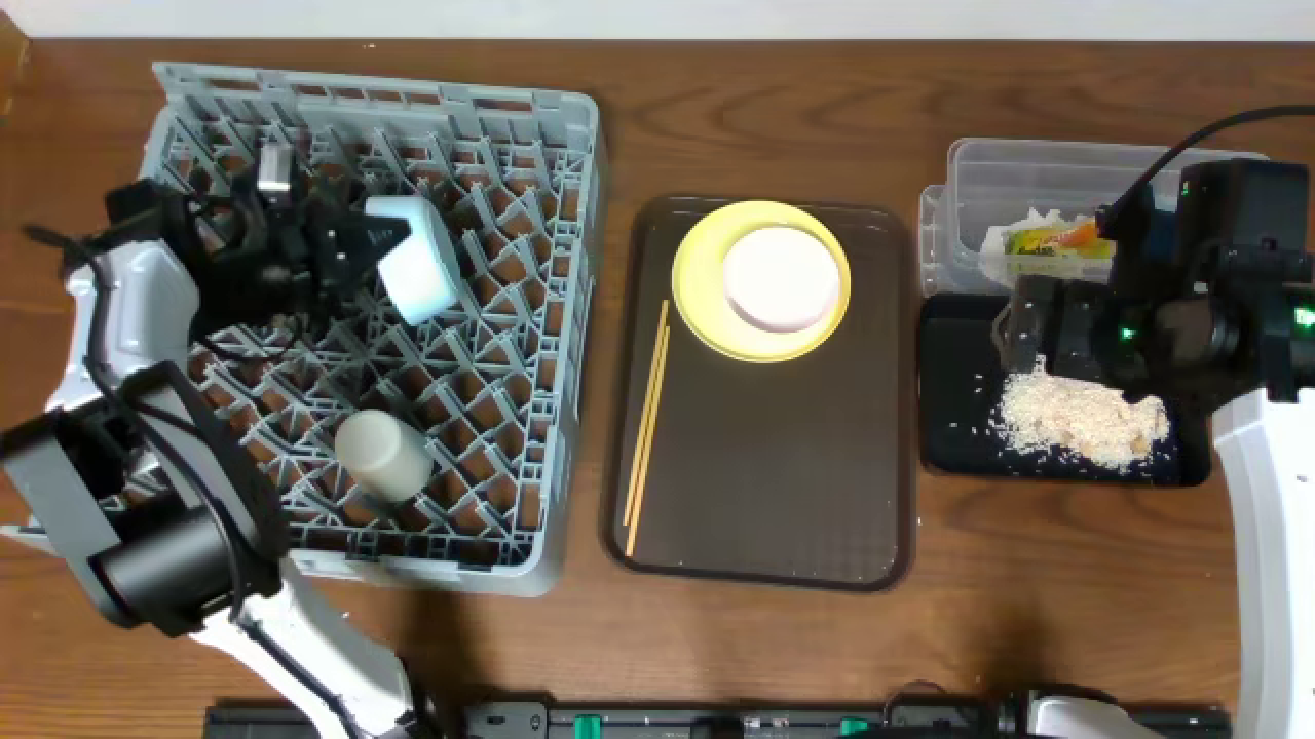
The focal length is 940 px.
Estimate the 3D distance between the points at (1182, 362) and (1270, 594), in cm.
12.9
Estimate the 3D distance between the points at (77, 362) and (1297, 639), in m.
0.633
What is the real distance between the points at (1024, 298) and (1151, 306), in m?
0.084
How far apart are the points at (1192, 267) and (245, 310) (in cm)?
66.2
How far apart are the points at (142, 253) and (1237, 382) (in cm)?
64.6
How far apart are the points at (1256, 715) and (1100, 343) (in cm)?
25.9
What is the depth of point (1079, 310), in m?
0.621
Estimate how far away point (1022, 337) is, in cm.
63.9
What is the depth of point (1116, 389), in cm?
63.6
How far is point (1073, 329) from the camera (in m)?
0.621
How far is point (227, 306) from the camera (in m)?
0.727
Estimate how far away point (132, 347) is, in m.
0.529
